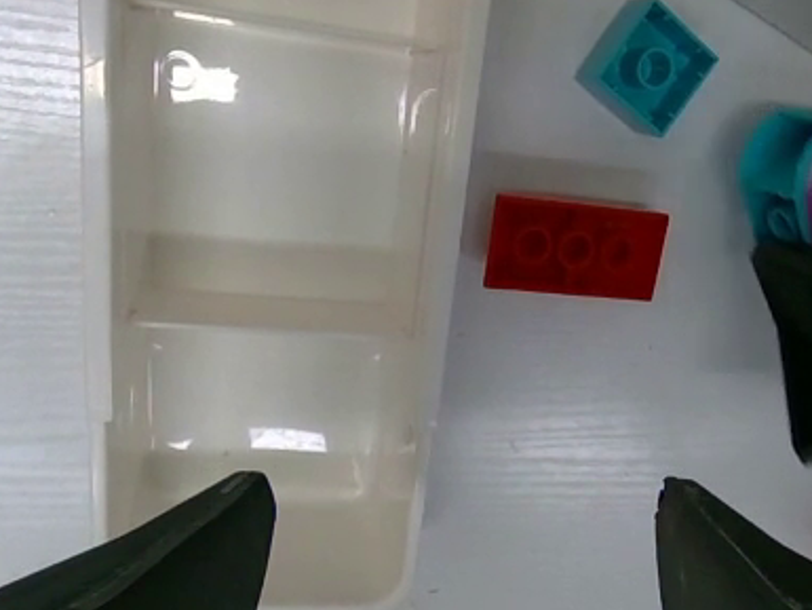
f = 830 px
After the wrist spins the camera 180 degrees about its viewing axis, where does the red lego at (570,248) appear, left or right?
left

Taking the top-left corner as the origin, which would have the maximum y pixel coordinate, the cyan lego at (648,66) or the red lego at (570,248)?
the red lego

